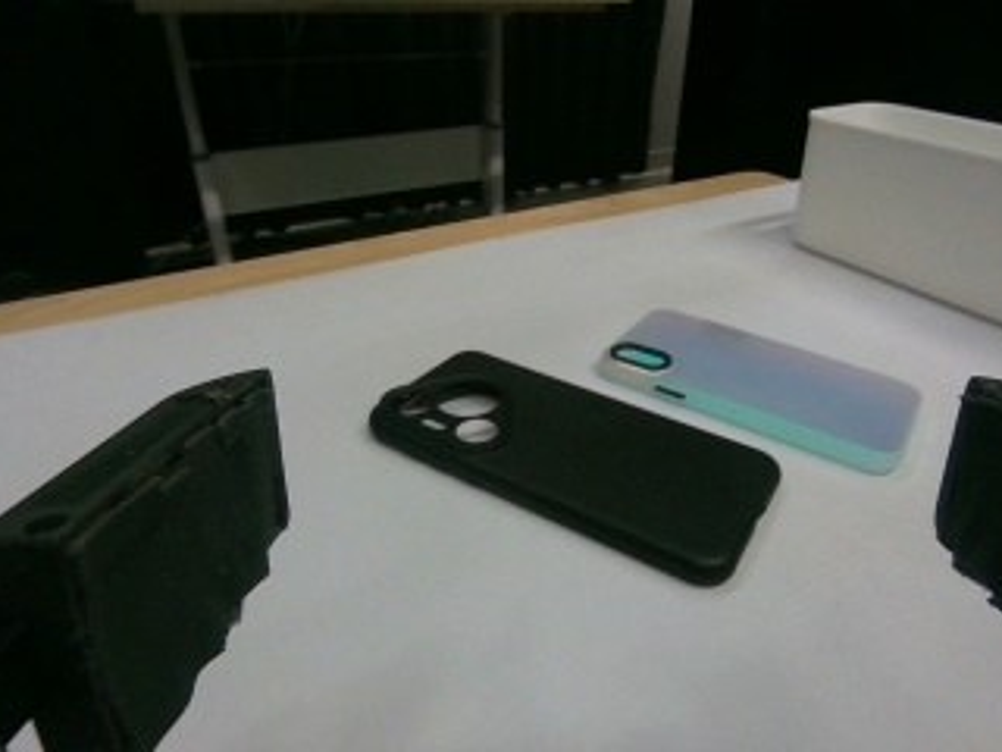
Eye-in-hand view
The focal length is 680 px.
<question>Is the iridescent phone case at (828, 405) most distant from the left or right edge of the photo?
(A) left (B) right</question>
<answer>A</answer>
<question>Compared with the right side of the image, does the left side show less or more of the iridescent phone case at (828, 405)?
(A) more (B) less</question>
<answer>B</answer>
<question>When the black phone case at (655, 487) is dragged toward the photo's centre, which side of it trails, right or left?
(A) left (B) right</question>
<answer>B</answer>
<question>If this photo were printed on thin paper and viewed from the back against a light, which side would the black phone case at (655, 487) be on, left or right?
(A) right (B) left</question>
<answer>B</answer>
